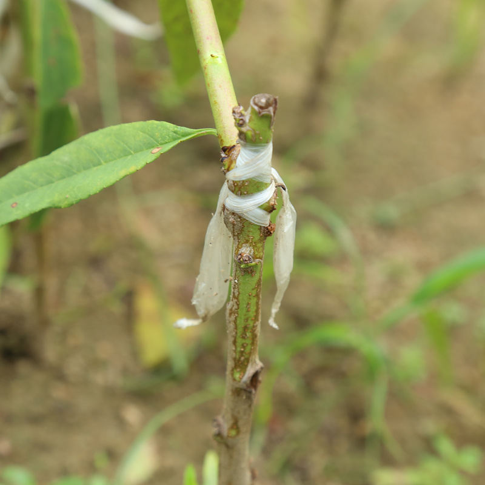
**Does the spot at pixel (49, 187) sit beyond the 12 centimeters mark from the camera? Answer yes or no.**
yes

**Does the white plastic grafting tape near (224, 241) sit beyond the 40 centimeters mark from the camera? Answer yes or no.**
no

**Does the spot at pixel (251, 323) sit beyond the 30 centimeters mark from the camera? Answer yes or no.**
no

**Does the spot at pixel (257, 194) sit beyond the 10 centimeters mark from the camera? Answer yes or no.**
yes

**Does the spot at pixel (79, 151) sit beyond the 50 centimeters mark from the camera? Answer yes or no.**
no

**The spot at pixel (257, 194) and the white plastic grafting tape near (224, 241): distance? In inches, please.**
Roughly 1.2 inches.

